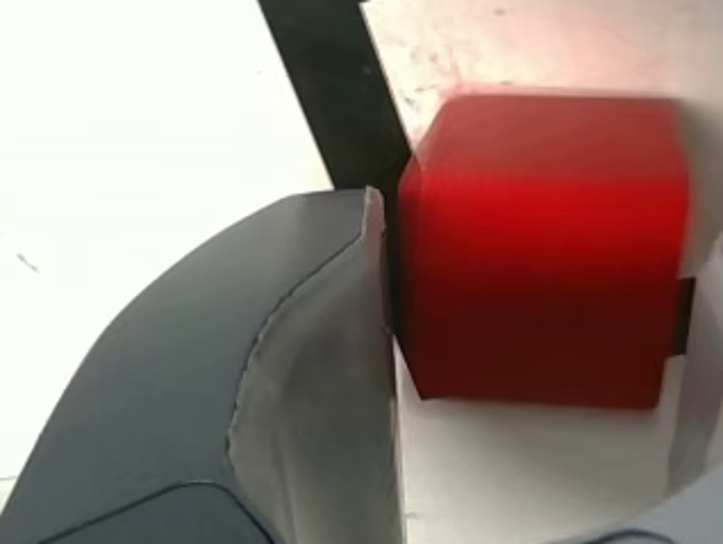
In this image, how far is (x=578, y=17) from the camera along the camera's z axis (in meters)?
0.154

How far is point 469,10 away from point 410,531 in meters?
0.132

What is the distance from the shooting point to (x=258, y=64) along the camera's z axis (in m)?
0.169

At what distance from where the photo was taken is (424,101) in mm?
167

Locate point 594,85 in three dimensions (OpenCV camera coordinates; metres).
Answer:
(0.042, -0.033, 0.159)

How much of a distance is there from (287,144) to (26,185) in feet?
0.200

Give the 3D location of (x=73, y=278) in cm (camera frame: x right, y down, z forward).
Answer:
(-6.6, 0.2, 20.5)

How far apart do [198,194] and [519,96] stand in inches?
2.74

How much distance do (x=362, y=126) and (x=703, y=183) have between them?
0.213ft

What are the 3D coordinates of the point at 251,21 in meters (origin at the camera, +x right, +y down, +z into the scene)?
(-0.020, -0.046, 0.165)

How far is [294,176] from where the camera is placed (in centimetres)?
18.0

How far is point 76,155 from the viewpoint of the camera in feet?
0.615

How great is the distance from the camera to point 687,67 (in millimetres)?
154

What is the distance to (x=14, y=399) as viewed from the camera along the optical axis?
0.751 feet

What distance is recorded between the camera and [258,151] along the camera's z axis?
0.587ft

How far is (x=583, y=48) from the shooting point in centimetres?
15.6
